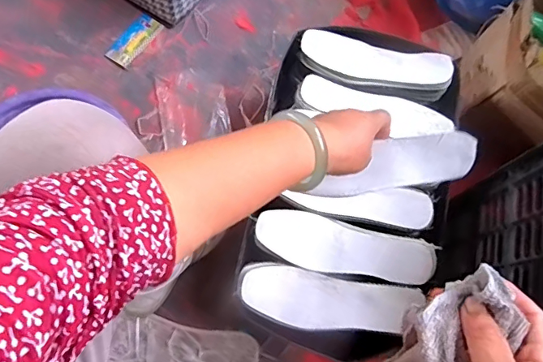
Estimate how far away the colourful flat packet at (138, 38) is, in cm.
93.0
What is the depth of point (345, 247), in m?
0.603
